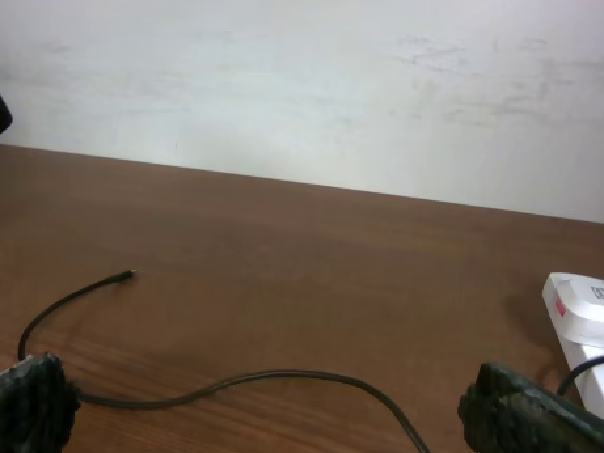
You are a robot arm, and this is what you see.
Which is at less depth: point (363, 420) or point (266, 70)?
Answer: point (363, 420)
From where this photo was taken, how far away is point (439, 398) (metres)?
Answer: 0.313 meters
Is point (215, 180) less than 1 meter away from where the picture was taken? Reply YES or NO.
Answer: YES
